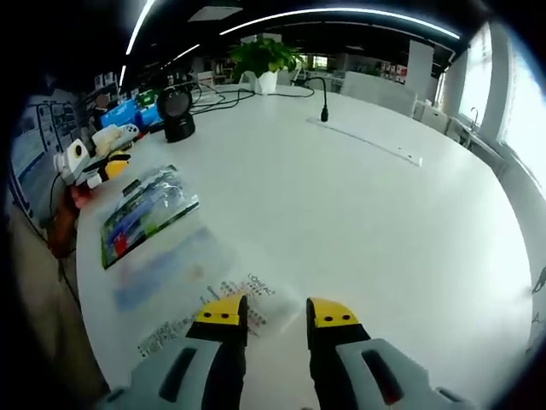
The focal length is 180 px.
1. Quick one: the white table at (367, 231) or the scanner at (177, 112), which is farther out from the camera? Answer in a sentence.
Of the scanner at (177, 112) and the white table at (367, 231), the one farther from the camera is the scanner.
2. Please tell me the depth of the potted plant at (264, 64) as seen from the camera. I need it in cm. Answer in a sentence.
Seen from the camera, the potted plant at (264, 64) lies at a depth of 60.7cm.
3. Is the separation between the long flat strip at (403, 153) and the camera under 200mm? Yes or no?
No
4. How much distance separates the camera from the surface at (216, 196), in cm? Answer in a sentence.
From the lens, the surface at (216, 196) is about 21.4cm away.
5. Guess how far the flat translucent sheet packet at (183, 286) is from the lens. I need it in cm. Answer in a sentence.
The z-distance from the camera to the flat translucent sheet packet at (183, 286) is 13.2cm.
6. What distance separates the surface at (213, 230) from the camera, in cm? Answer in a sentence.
From where the picture was taken, the surface at (213, 230) is about 17.7cm away.
